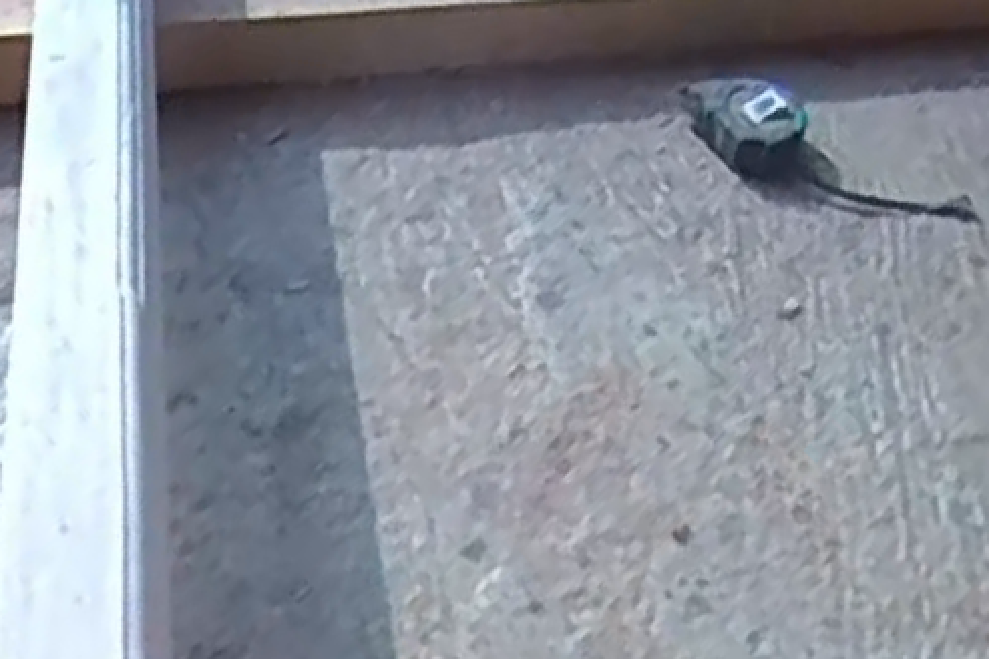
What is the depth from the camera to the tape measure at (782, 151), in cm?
95.8
